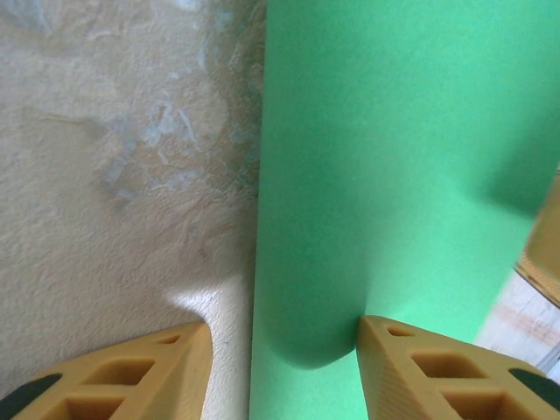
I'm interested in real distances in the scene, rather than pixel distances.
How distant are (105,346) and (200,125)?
54mm

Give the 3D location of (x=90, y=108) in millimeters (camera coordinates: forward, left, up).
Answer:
(59, 32, 17)

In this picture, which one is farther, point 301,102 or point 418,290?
point 418,290

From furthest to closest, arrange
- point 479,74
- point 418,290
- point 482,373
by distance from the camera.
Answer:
1. point 418,290
2. point 479,74
3. point 482,373

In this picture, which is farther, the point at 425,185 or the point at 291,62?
the point at 425,185

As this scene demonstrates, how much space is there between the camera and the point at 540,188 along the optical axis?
4.56 inches

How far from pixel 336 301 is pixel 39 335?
6.9 cm

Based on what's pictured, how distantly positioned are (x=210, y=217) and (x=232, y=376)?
0.184 ft

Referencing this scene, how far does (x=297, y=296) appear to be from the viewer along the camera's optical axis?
3.56 inches

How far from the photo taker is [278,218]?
8.0cm

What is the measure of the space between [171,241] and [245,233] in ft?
0.06

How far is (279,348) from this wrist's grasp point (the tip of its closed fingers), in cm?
0.8

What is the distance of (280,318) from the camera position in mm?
94

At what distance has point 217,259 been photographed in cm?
8.6

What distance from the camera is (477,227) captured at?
115mm

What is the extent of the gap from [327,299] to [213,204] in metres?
0.04

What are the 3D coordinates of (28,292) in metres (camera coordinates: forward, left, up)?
(0.063, 0.047, -0.016)

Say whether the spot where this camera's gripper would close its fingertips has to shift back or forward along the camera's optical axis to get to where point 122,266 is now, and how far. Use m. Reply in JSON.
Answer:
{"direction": "back", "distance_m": 0.021}

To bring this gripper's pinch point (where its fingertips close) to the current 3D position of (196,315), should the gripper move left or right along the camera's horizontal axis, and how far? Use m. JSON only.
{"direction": "left", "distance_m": 0.022}

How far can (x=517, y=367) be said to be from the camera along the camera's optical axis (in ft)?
0.21

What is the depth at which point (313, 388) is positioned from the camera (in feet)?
0.36

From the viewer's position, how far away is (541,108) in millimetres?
97

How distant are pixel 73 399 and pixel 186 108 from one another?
0.06 m

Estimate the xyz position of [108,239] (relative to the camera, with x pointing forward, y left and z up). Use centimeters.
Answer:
(6.9, 3.4, -0.6)

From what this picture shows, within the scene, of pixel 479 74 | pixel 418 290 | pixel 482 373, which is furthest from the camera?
pixel 418 290

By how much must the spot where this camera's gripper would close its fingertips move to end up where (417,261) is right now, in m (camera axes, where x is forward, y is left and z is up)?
(0.016, -0.045, 0.017)

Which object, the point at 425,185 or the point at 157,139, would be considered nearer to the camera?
the point at 157,139
